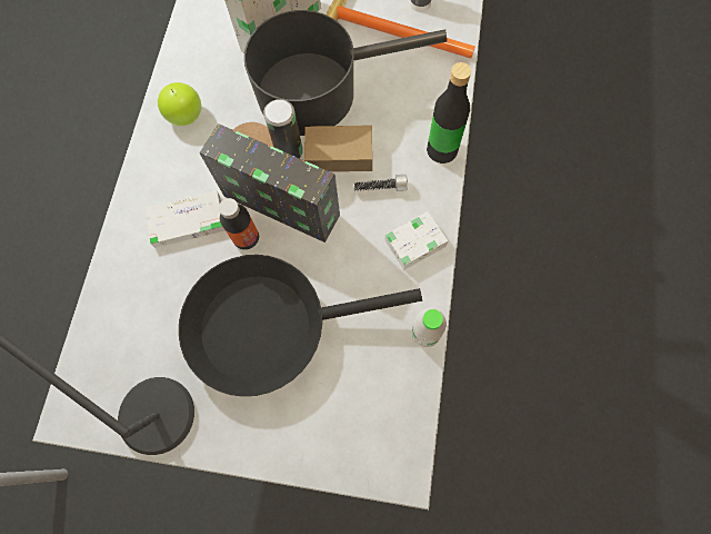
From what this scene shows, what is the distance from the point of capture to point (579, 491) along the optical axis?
142.3 centimetres

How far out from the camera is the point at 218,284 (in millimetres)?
961

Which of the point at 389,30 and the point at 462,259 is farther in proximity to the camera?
the point at 462,259

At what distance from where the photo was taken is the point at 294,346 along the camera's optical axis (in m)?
0.936

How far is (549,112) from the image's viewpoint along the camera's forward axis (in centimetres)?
178.2

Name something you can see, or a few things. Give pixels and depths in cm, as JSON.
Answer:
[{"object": "pan", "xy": [259, 324], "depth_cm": 95.0}, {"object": "box", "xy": [416, 240], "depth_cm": 96.4}, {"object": "bottle", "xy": [238, 224], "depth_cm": 90.4}]

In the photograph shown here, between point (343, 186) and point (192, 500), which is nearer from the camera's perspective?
point (343, 186)

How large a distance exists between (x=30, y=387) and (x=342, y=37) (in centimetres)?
128.1

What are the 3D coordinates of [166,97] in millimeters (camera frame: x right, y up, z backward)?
(-352, 315, -1021)

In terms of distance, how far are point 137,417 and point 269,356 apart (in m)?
0.232

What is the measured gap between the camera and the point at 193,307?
93.7 cm

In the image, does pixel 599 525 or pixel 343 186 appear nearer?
pixel 343 186

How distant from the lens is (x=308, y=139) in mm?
1016

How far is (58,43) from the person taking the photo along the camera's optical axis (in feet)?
6.292

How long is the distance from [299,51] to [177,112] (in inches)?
11.12

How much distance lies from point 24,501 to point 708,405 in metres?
1.840

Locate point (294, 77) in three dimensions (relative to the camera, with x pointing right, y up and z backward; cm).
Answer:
(-12.2, 38.3, -111.0)

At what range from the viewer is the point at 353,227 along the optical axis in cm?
100.7
